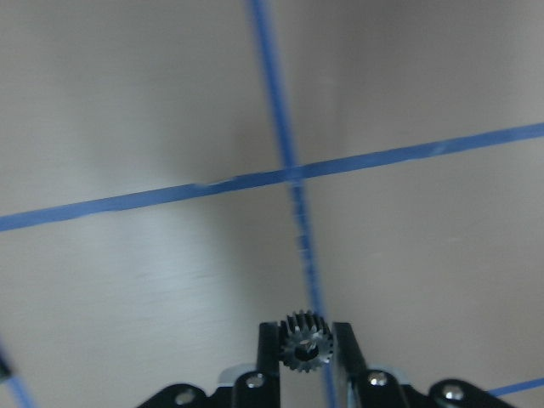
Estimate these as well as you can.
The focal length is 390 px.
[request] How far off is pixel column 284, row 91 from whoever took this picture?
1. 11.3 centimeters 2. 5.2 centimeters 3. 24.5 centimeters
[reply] 3. 24.5 centimeters
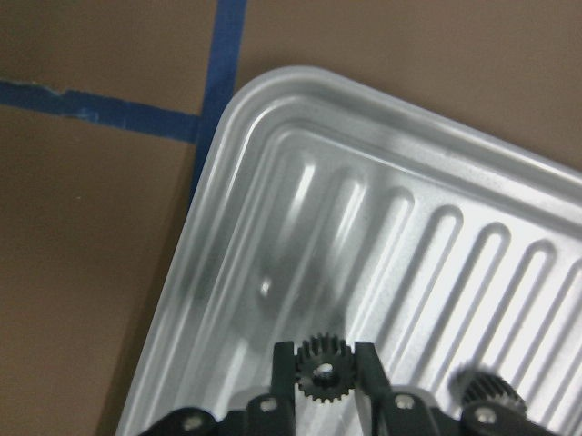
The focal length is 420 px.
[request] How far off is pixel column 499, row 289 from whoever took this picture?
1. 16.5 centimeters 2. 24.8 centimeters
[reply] 1. 16.5 centimeters
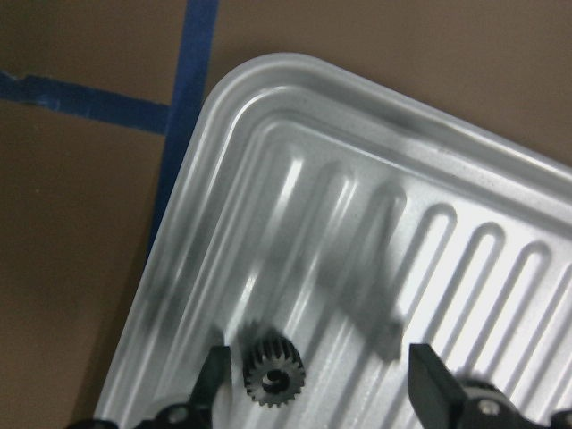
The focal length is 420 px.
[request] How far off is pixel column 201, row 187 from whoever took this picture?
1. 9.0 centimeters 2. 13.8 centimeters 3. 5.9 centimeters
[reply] 2. 13.8 centimeters
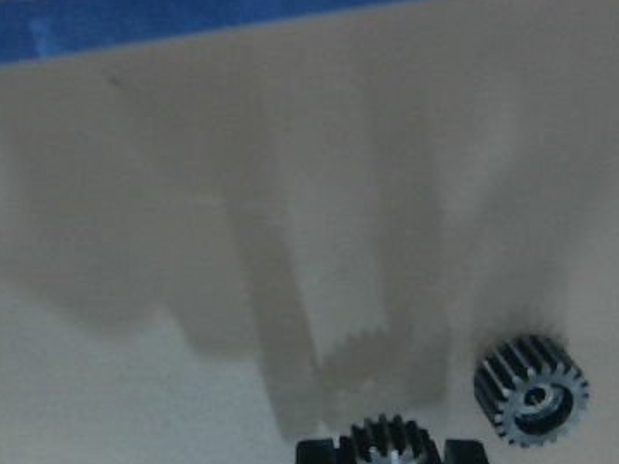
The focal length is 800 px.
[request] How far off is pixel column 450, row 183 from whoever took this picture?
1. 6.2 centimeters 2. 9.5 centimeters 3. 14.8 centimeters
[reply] 3. 14.8 centimeters
